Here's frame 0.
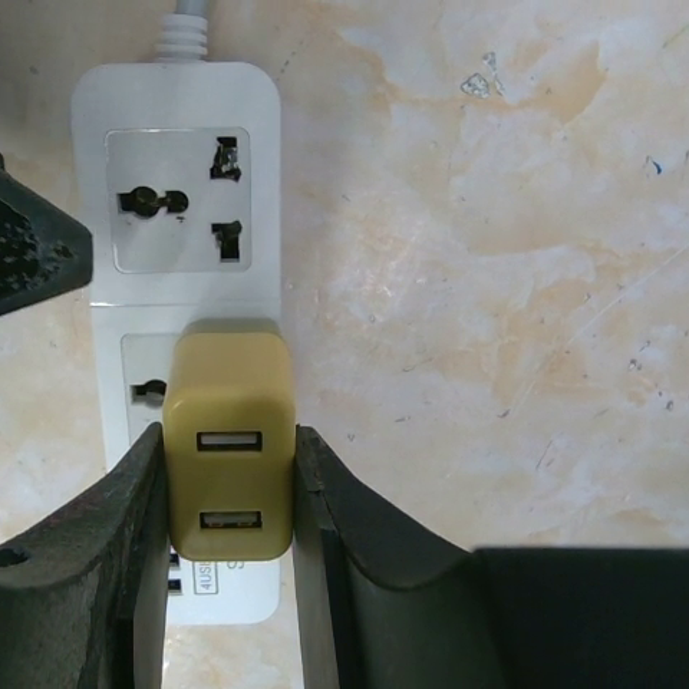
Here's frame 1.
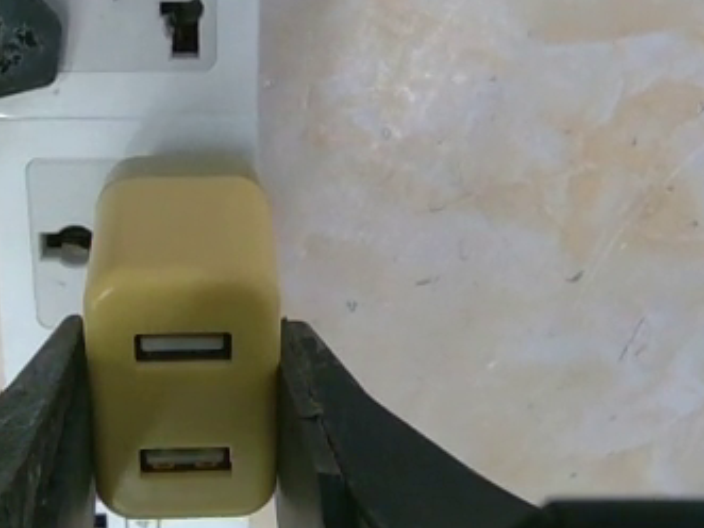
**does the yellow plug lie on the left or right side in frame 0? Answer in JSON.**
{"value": "left"}

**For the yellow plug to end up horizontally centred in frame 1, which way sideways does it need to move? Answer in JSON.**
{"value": "right"}

